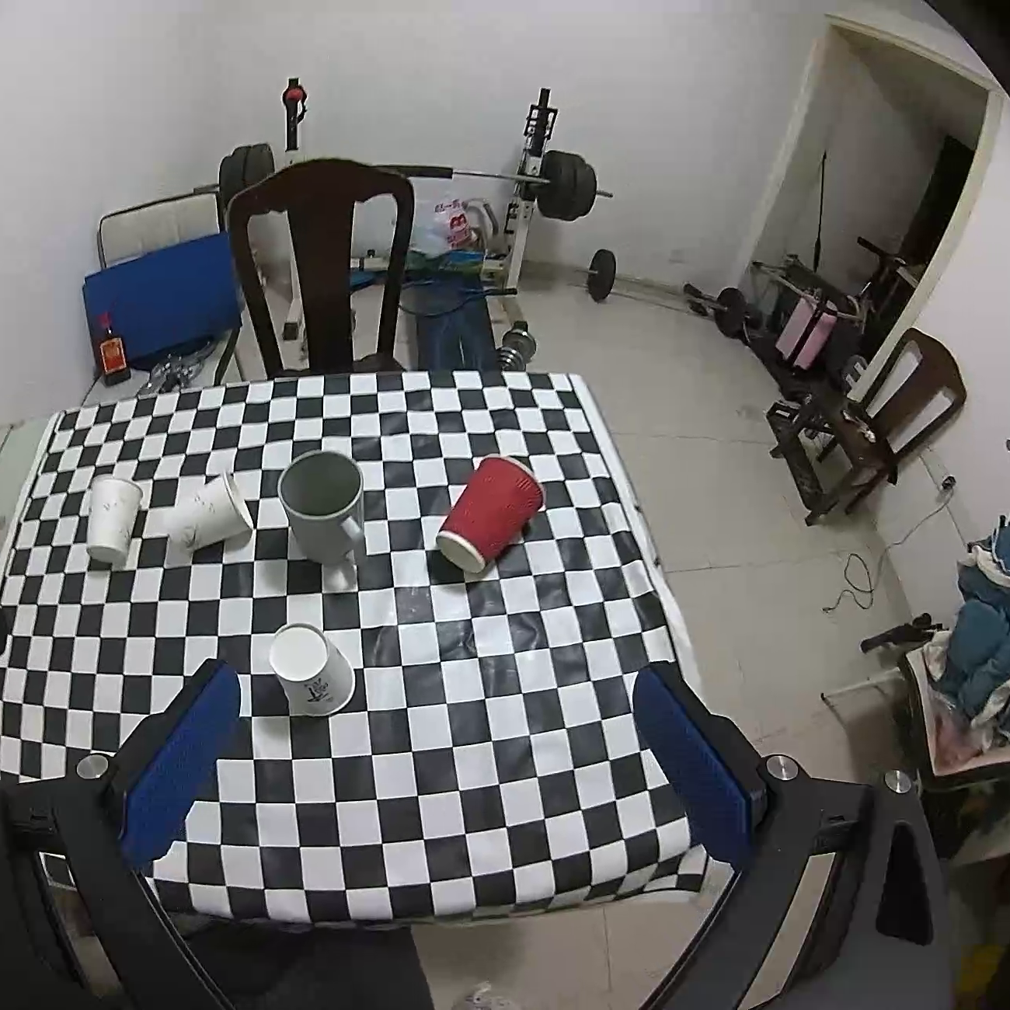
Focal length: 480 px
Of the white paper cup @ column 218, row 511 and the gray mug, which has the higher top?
Of the white paper cup @ column 218, row 511 and the gray mug, the gray mug is taller.
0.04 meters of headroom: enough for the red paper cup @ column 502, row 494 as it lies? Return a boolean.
False
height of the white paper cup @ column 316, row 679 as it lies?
As it sits, the white paper cup @ column 316, row 679 is 0.090 meters tall.
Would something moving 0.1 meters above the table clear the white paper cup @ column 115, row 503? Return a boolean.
True
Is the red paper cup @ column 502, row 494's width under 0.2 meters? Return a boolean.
True
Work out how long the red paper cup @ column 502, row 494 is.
The span of the red paper cup @ column 502, row 494 along its longest direction is 0.131 meters.
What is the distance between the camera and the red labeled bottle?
The estimated depth of the red labeled bottle from the camera is 1.054 meters.
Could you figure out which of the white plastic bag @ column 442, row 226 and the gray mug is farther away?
Looking at the white plastic bag @ column 442, row 226 and the gray mug, the one further back is the white plastic bag.
